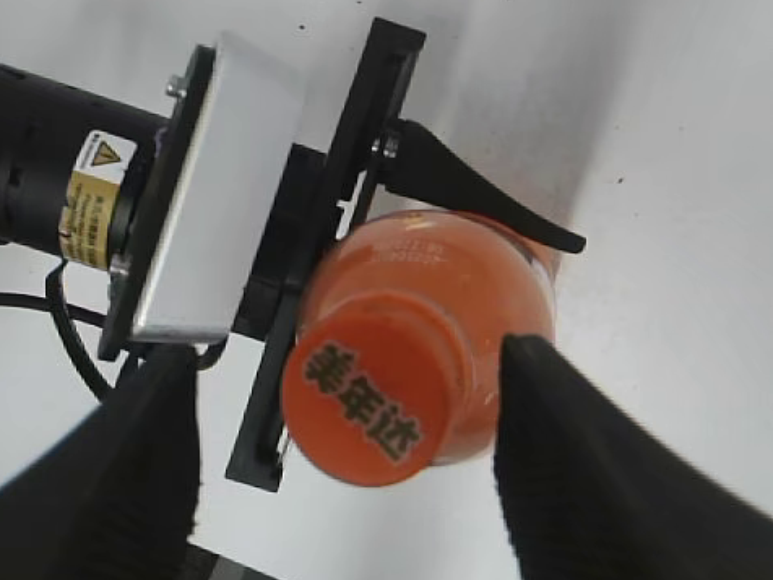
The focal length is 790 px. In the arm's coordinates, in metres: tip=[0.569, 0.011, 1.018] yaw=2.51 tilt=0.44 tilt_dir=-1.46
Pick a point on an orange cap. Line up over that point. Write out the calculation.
Orange cap: pixel (374, 376)
Where the gripper would land: (363, 386)
Offset right in the picture ≈ 0.001 m
Offset up in the picture ≈ 0.002 m
Picture right, in the arm's axes = (cos(yaw), sin(yaw)) = (cos(2.51), sin(2.51)) = (-0.807, 0.590)
Picture up, in the arm's axes = (-sin(yaw), cos(yaw)) = (-0.590, -0.807)
Move = offset right · picture right + offset up · picture up = 0.001 · (-0.807, 0.590) + 0.002 · (-0.590, -0.807) = (-0.002, -0.001) m
Target = tip + move = (0.569, 0.011) + (-0.002, -0.001) = (0.567, 0.010) m
Distance to move = √((-0.002)² + (-0.001)²) = 0.002 m
Lined up already (within 0.02 m)? 0.002 < 0.02, so yes
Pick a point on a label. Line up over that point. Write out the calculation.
Label: pixel (106, 155)
Where the gripper would land: (363, 386)
Offset right in the picture ≈ -0.107 m
Offset up in the picture ≈ 0.037 m
Picture right, in the arm's axes = (cos(yaw), sin(yaw)) = (cos(2.51), sin(2.51)) = (-0.807, 0.590)
Picture up, in the arm's axes = (-sin(yaw), cos(yaw)) = (-0.590, -0.807)
Move = offset right · picture right + offset up · picture up = -0.107 · (-0.807, 0.590) + 0.037 · (-0.590, -0.807) = (0.065, -0.093) m
Target = tip + move = (0.569, 0.011) + (0.065, -0.093) = (0.634, -0.082) m
Distance to move = √(0.065² + (-0.093)²) = 0.113 m
Lined up already (within 0.02 m)? 0.113 ≥ 0.02, so no
